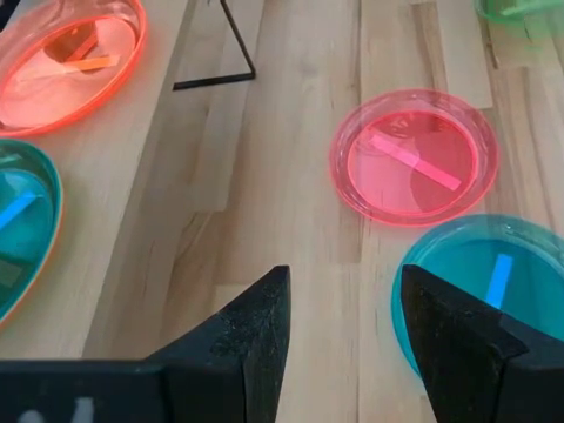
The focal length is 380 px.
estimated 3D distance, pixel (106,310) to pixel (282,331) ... 16.9 cm
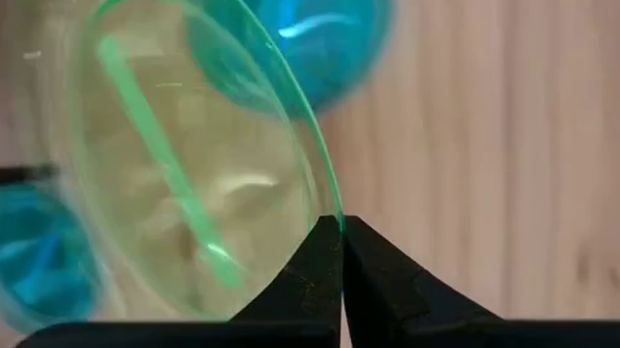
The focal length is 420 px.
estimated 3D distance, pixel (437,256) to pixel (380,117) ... 11.7 cm
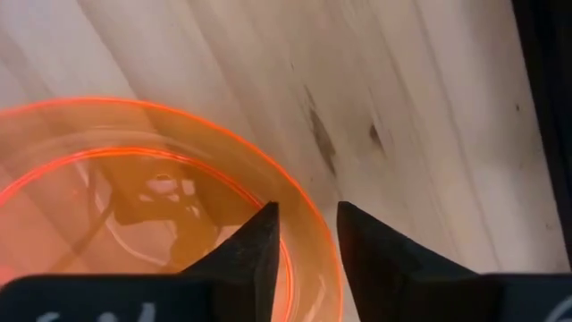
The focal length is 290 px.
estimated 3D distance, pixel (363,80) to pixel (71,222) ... 12.5 cm
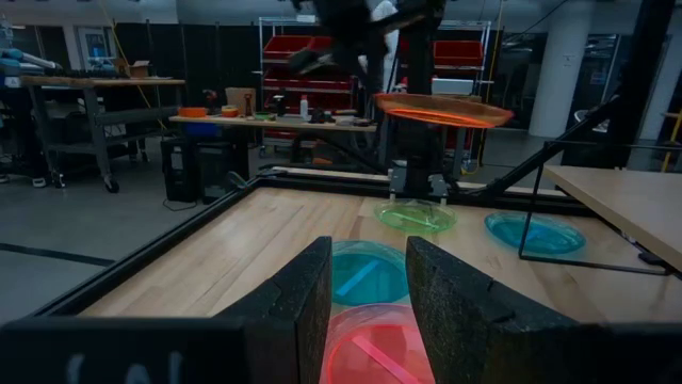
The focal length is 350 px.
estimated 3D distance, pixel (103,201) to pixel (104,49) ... 200.0 cm
